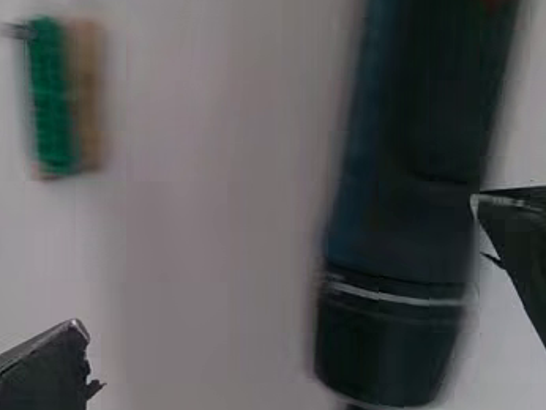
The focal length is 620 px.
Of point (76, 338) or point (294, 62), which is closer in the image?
point (76, 338)

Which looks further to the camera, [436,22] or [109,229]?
[109,229]

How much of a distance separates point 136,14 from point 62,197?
6.1 cm

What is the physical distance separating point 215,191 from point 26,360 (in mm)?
103

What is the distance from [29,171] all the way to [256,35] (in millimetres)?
84

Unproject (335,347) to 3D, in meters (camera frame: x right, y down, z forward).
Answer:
(0.015, 0.035, 0.150)

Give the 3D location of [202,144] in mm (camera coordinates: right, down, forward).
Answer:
(-21, -18, 183)

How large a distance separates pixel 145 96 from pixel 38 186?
0.047m

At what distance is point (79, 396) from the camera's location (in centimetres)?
9.7

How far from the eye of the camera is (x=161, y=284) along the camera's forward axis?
187mm

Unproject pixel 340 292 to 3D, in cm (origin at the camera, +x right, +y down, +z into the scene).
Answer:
(1.6, 2.1, 14.9)

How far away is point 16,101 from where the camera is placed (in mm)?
197

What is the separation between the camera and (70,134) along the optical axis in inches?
7.30

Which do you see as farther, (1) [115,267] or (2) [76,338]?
(1) [115,267]

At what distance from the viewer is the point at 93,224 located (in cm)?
19.2

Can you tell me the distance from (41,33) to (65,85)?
16 millimetres

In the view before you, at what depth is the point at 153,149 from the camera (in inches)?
7.35

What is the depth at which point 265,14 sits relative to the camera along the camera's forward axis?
17.8cm

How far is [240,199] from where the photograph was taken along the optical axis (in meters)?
0.181

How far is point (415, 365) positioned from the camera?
0.476ft

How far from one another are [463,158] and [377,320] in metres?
0.041
